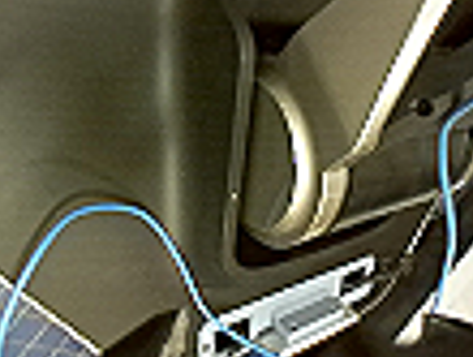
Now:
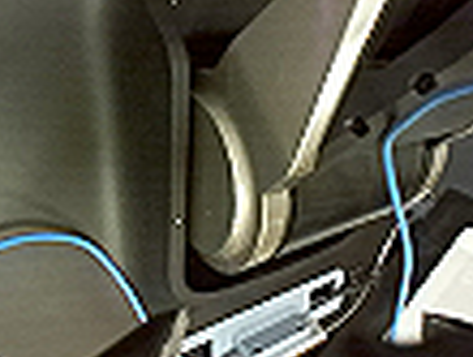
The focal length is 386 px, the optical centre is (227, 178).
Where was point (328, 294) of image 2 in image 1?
[356, 282]
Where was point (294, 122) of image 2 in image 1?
[363, 99]
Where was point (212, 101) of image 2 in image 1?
[275, 83]
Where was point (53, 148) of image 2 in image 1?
[123, 124]
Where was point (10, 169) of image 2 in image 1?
[85, 143]
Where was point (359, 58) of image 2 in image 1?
[427, 44]
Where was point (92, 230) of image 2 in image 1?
[149, 200]
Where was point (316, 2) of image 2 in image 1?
out of view
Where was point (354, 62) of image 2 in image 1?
[423, 48]
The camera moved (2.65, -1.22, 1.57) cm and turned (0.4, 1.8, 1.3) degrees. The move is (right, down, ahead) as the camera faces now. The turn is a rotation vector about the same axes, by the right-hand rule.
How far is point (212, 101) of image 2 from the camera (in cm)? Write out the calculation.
Same point in image 1: (275, 83)
Lens distortion: small
With the camera's turn undone = (275, 83) rotated by (-0.4, -1.8, -1.3) degrees = (261, 85)
Shift in x = 261 - 212 = 49 px
Pixels from centre = 261 - 227 = 34 px
Depth = (focal length * move right - pixels from centre * move ahead) / shift = (386 * 2.65 - 34 * 1.57) / 49 = (1022.9 - 53.38) / 49 = 969.52 / 49 = 19.8 cm
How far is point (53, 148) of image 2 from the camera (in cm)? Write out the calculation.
Same point in image 1: (123, 124)
Lens distortion: small
With the camera's turn undone = (123, 124) rotated by (-0.4, -1.8, -1.3) degrees = (109, 129)
Shift in x = 109 - 53 = 56 px
Pixels from centre = 109 - 227 = -118 px
Depth = (focal length * move right - pixels from centre * move ahead) / shift = (386 * 2.65 - (-118) * 1.57) / 56 = (1022.9 - (-185.26)) / 56 = 1208.16 / 56 = 21.6 cm
